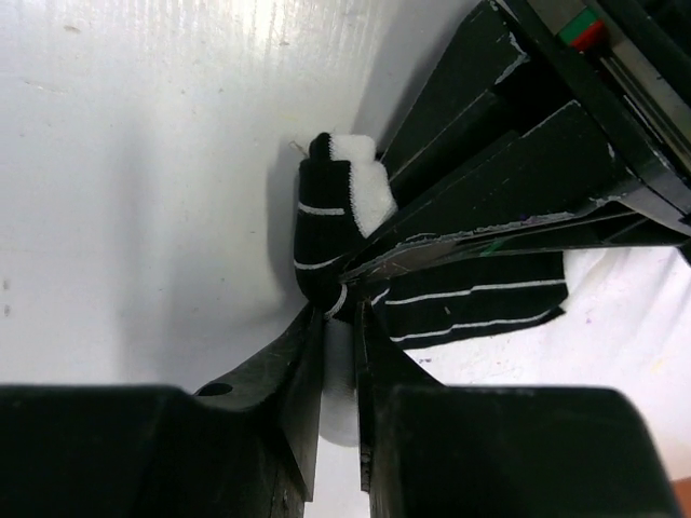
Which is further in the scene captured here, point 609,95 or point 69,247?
point 69,247

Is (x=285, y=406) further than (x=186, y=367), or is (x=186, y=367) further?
(x=186, y=367)

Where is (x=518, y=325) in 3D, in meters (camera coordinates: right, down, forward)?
(0.076, 0.031, 0.195)

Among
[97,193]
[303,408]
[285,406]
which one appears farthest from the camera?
[97,193]

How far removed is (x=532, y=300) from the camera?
0.190m

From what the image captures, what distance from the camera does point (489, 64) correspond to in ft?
0.334

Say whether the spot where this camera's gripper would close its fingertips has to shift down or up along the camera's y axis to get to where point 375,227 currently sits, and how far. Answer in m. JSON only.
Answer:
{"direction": "up", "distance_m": 0.027}

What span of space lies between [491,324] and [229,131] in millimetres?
134

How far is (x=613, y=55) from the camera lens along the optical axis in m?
0.084

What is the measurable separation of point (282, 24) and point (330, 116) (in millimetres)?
28

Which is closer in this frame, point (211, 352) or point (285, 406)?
point (285, 406)

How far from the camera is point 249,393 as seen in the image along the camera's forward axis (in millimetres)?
72

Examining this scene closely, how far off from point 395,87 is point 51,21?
0.302 ft

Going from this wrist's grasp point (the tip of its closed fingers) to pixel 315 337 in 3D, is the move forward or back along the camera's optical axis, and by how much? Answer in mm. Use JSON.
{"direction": "back", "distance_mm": 34}

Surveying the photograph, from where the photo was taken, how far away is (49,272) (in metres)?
0.116

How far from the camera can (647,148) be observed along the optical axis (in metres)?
0.076

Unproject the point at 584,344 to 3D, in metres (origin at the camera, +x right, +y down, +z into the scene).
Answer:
(0.127, 0.049, 0.233)

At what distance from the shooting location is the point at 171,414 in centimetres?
3.6

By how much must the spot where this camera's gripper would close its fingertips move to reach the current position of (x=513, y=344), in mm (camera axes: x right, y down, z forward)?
(83, 25, 59)

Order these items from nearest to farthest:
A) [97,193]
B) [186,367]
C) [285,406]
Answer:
[285,406], [97,193], [186,367]

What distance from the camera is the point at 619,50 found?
83 millimetres

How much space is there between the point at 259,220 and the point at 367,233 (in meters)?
0.036

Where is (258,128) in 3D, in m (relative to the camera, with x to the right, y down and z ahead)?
(-0.028, -0.038, 0.124)

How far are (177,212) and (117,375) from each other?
57 mm

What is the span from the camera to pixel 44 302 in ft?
0.390

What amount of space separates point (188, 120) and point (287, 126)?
2.8 centimetres

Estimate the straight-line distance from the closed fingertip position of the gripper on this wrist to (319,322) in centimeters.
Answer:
2.3
